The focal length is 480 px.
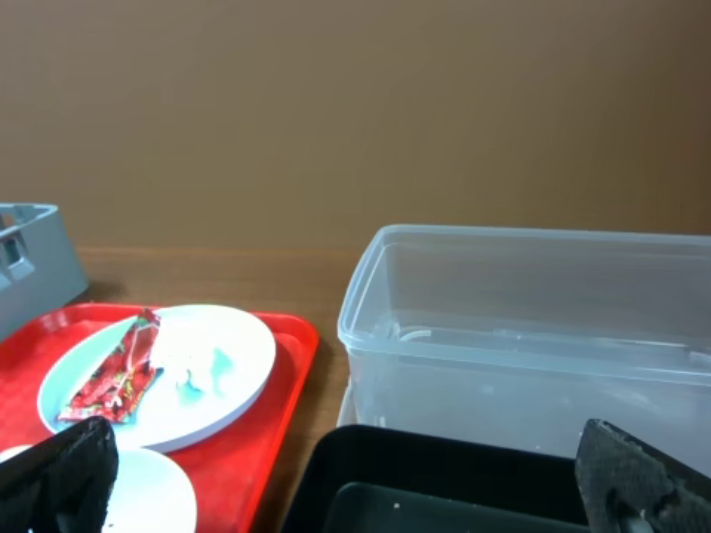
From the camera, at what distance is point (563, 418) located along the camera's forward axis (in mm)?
263

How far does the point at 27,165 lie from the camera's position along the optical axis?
650 millimetres

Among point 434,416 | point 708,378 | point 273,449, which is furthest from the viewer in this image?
point 273,449

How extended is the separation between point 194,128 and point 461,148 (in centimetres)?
32.6

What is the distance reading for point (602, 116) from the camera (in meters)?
0.52

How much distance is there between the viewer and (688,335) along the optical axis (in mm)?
407

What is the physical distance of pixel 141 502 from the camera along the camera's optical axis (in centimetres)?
27.1

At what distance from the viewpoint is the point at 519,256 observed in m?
0.41

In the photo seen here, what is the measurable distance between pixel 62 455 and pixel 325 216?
21.77 inches

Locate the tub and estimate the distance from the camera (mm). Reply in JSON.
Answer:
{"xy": [573, 326], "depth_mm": 429}

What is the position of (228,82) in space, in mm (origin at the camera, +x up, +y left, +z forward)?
(218, 150, 563)

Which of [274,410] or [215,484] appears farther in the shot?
[274,410]

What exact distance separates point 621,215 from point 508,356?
40.0 centimetres

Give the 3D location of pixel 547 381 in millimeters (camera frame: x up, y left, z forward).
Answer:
(-61, -101, 255)

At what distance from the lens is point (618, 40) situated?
1.611ft

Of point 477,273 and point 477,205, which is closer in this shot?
point 477,273

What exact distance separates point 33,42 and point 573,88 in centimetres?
63.6

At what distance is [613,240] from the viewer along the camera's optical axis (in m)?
0.38
